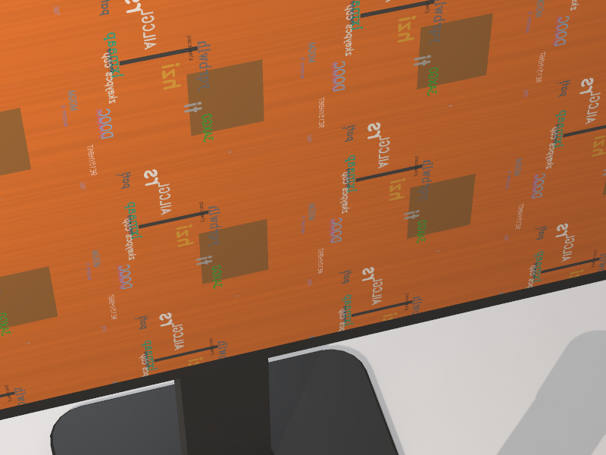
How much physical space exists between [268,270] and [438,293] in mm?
118

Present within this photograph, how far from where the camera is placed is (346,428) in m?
1.16

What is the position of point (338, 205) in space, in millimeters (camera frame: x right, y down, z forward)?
(19, -12, 946)

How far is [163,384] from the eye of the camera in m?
1.19

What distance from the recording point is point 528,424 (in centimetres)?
117.0

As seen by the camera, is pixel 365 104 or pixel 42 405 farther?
pixel 42 405

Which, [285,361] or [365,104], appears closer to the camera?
[365,104]

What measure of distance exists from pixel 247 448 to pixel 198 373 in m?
0.11

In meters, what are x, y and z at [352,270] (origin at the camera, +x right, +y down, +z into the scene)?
(0.028, 0.025, 0.994)

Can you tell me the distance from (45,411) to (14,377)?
0.20 m

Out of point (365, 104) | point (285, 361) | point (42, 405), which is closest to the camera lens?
point (365, 104)

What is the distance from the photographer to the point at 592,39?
35.57 inches

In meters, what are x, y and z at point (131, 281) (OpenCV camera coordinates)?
(-0.094, 0.030, 0.946)

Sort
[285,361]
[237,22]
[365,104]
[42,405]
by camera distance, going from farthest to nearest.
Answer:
[285,361], [42,405], [365,104], [237,22]

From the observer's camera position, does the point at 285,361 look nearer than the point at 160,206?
No

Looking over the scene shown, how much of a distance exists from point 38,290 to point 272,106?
0.17 m

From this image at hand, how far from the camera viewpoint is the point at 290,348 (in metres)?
1.03

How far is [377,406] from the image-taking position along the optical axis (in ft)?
3.83

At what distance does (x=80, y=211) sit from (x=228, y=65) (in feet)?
0.38

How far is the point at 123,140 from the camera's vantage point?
0.86 meters

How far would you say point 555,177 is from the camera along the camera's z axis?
98.2cm

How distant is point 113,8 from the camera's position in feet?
2.61

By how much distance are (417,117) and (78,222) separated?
0.18 metres
